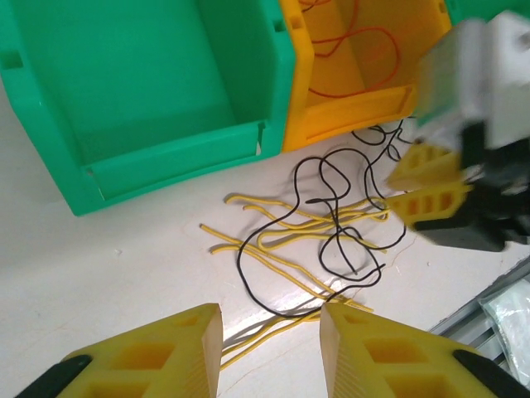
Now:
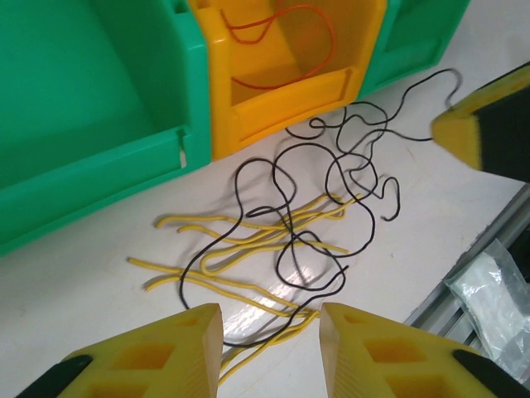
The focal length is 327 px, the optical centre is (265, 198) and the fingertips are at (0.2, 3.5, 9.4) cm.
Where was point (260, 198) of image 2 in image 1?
[315, 192]
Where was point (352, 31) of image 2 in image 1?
[416, 54]
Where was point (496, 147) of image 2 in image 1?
out of view
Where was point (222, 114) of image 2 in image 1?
[296, 114]
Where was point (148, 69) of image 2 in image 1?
[240, 71]
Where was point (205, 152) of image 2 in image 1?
[277, 144]
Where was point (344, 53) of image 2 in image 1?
[406, 72]
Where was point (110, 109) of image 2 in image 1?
[202, 100]
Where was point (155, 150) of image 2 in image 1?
[239, 137]
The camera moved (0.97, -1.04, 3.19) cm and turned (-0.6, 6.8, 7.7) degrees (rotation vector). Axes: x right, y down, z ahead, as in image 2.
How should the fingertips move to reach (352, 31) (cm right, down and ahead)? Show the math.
Match in image 1: (416, 54)
Lens distortion: small
Without the rotation = (416, 54) rotated by (0.6, -6.8, -7.7) degrees = (352, 40)
Parallax in y = 40 - 31 = 9 px, too small to triangulate
Depth ~ 20.1 cm
Right of the camera = (x - centre x) * depth / focal length = (352 - 265) * 20.1 / 327 = 5.3 cm
Down from the camera = (y - centre y) * depth / focal length = (31 - 198) * 20.1 / 327 = -10.3 cm
From the fingertips = (right, down, depth) - fingertips = (5.3, -10.3, 20.1) - (0.2, 3.5, 9.4) = (5.1, -13.8, 10.7) cm
Between the fingers? no
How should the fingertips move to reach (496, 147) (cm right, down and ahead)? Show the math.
Match in image 1: out of view, so can't triangulate
Depth ~ 17.6 cm
Right of the camera ~ 12.6 cm
Down from the camera ~ -2.8 cm
From the fingertips = (right, down, depth) - fingertips = (12.6, -2.8, 17.6) - (0.2, 3.5, 9.4) = (12.4, -6.3, 8.2) cm
Between the fingers? no
